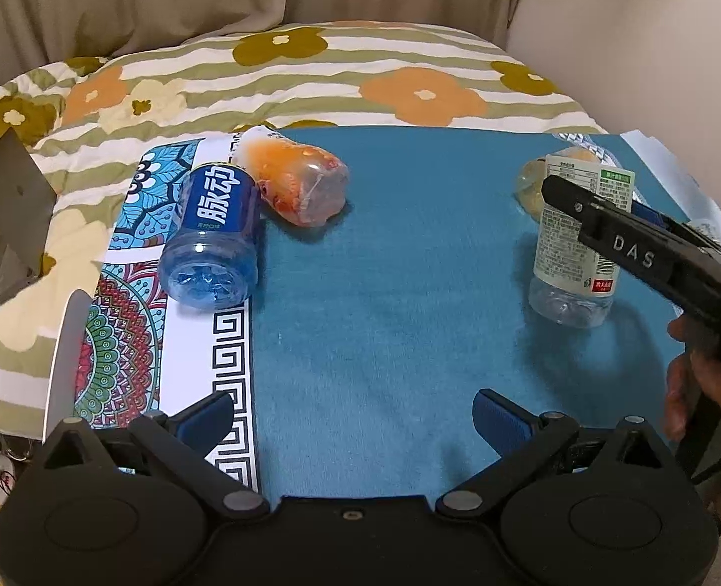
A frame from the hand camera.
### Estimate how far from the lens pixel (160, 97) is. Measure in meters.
Roughly 0.741 m.

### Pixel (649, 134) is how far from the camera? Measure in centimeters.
Roughly 71.5 cm.

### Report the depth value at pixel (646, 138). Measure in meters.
About 0.413 m.

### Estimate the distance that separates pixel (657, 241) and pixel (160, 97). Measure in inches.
I get 39.4 in.

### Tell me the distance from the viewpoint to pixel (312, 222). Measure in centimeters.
Close to 26.6 cm.

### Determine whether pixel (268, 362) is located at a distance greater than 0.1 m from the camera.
Yes.

